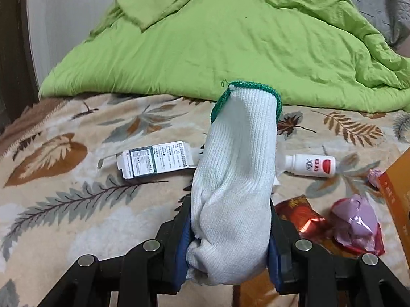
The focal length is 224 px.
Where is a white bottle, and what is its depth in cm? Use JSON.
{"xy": [312, 165], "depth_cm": 28.3}
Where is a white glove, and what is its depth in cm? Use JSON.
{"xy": [237, 190], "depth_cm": 9.2}
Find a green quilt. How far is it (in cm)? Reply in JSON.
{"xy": [237, 42], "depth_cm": 52.9}
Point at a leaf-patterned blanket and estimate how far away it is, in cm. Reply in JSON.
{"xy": [59, 194], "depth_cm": 23.0}
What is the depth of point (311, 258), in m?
0.069
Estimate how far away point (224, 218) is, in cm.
8.5
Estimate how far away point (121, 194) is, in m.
0.243
